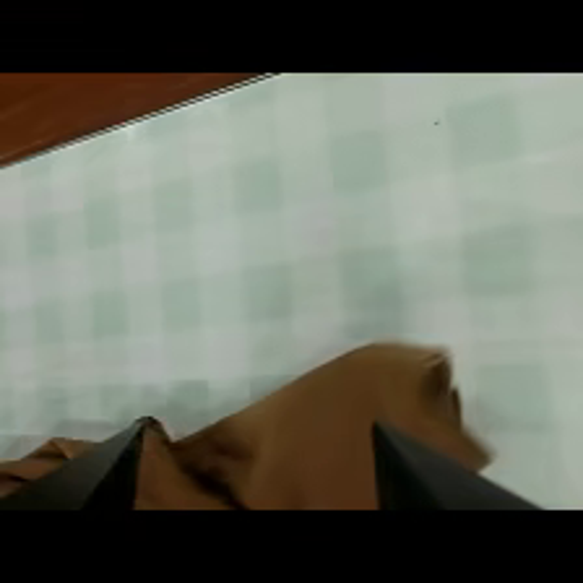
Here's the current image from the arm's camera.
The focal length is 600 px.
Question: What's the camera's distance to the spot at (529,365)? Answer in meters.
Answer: 0.345 m

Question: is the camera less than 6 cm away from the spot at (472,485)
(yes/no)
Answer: No

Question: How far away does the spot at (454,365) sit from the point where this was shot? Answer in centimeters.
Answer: 36.7 cm

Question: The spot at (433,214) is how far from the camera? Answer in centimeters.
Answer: 37.9 cm

